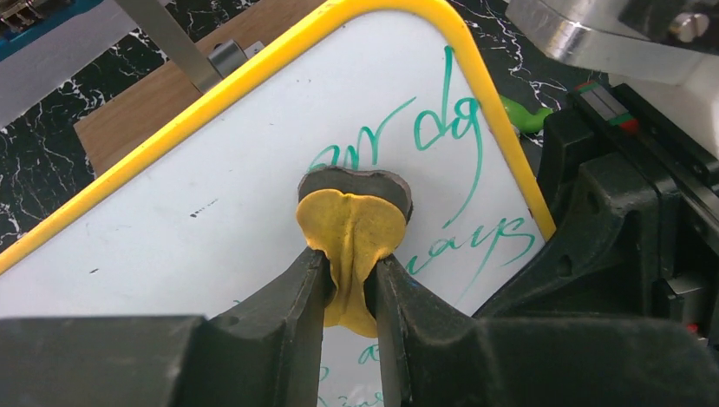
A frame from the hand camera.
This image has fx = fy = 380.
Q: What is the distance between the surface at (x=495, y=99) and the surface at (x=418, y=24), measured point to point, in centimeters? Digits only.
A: 3.2
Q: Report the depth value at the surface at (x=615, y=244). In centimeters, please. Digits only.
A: 12.4
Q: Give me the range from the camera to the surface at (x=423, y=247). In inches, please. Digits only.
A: 6.0
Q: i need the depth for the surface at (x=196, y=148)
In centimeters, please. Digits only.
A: 11.9
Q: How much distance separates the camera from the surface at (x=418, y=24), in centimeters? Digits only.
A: 9.5
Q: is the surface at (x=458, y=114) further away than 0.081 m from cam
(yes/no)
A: Yes
